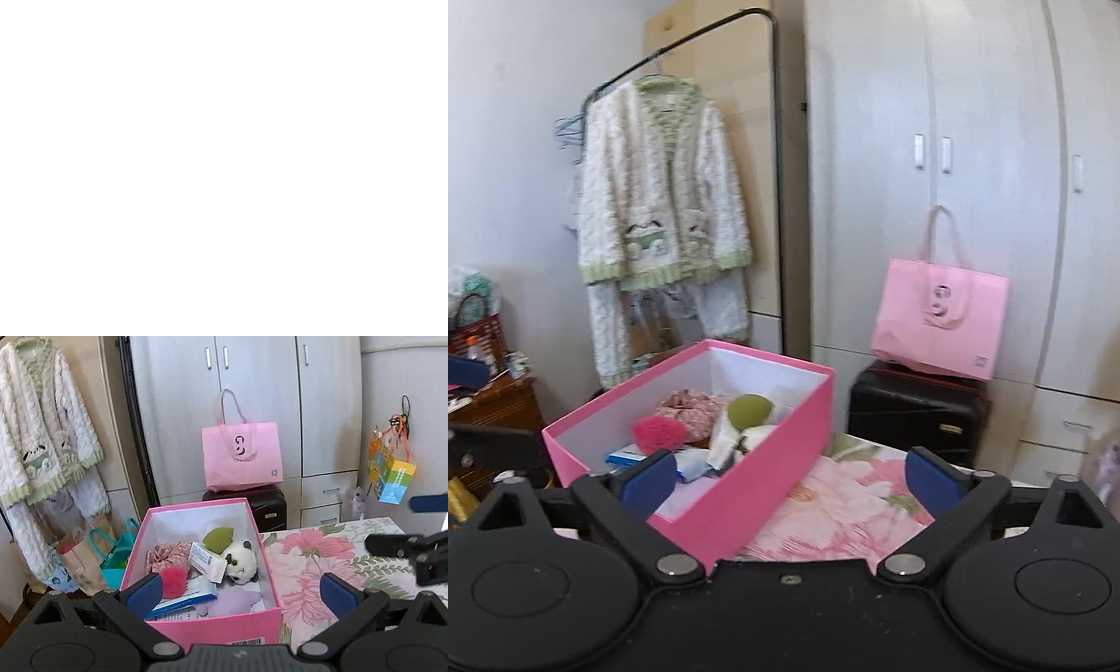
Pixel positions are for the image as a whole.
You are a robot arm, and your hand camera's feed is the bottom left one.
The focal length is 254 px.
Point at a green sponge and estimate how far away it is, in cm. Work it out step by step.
Location: (217, 539)
Opposite edges: (208, 549), (230, 527)
Size in the image = sqrt((230 - 208)^2 + (549 - 527)^2) = 31 px
Real size ≈ 5.2 cm
Depth = focal length * real size / size in the image = 254 * 5.2 / 31 = 42.6 cm
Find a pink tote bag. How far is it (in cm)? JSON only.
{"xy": [241, 455], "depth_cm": 100.2}
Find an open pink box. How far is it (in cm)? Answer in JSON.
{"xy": [202, 633], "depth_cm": 27.2}
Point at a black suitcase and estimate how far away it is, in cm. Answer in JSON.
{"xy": [270, 506], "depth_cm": 101.2}
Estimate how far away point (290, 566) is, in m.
0.482
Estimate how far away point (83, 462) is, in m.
0.946
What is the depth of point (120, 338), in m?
0.930
